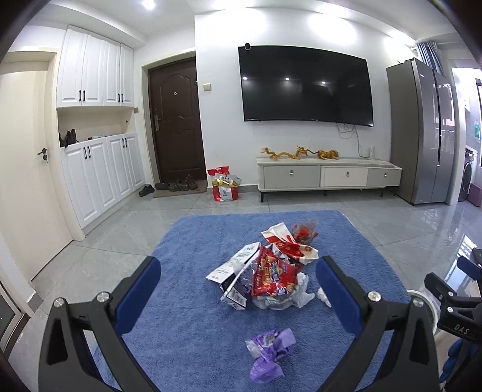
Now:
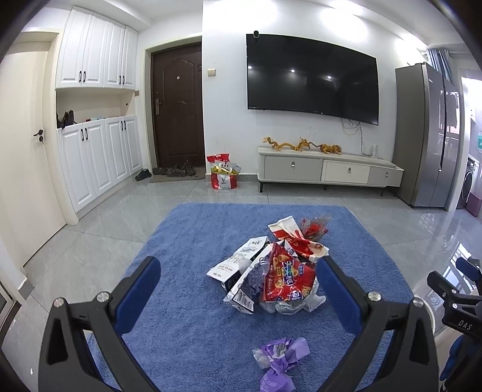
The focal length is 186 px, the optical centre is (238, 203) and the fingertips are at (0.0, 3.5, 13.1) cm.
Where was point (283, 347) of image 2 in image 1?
[272, 337]
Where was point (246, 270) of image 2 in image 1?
[240, 271]
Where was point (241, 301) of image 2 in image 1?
[234, 298]
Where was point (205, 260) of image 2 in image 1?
[205, 266]
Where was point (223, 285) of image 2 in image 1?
[221, 287]
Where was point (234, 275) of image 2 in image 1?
[230, 277]
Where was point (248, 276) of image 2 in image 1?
[241, 276]
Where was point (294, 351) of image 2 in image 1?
[280, 340]
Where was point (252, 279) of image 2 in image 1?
[244, 279]
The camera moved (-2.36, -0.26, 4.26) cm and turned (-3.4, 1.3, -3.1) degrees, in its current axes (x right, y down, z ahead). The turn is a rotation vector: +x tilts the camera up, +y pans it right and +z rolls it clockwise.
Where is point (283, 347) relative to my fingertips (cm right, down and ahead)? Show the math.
Same point in image 1: (272, 337)
Lens distortion: too large to triangulate
Estimated depth ≈ 17.2 cm
Right of the camera ≈ 5.6 cm
Down from the camera ≈ 17.7 cm
Offset = (right, down, depth) - fingertips = (5.6, 17.7, 17.2) - (0.0, 3.5, 13.1) = (5.6, 14.2, 4.1) cm
Between the fingers? no
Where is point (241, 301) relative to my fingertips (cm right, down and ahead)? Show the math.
Same point in image 1: (234, 298)
Lens distortion: large, but it mostly cancels out here
Without the rotation = (234, 298) rotated by (3.4, -1.3, 3.1) degrees = (225, 284)
Shift in y = 284 - 301 = -17 px
Pixels from centre = 284 - 203 = 81 px
Depth = (focal length * move down - pixels from centre * move ahead) / shift = (186 * (-0.26) - 81 * 4.26) / (-17) = (-48.36 - 345.06) / (-17) = -393.42 / (-17) = 23.1 cm
Right of the camera ≈ 0.4 cm
Down from the camera ≈ 13.6 cm
Offset = (right, down, depth) - fingertips = (0.4, 13.6, 23.1) - (0.0, 3.5, 13.1) = (0.4, 10.1, 10.0) cm
Between the fingers? no
